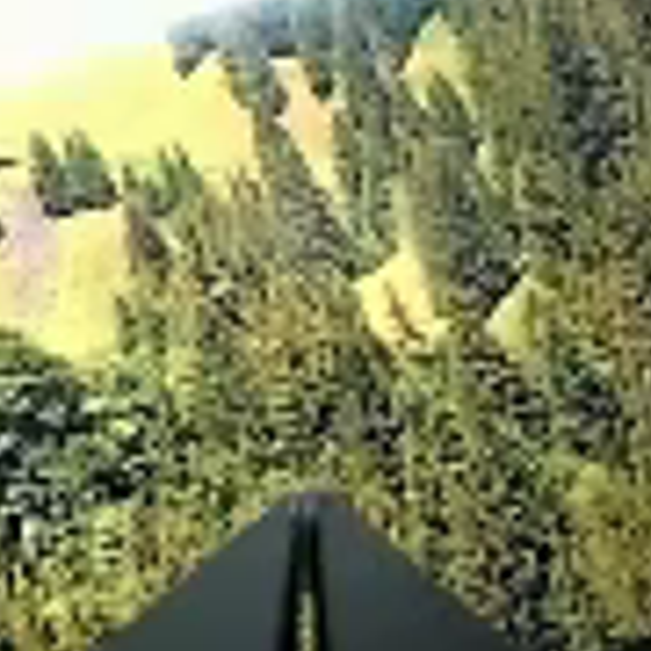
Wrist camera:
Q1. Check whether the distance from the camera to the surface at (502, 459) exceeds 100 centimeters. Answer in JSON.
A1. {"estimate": false}

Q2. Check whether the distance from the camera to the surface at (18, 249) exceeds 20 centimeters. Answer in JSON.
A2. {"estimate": true}

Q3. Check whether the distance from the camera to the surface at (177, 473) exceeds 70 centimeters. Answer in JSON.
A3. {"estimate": false}

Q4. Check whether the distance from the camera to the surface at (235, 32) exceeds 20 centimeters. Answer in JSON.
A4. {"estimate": true}

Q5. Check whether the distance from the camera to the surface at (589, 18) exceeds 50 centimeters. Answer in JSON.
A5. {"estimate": true}

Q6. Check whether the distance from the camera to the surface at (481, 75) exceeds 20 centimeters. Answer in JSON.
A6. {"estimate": true}

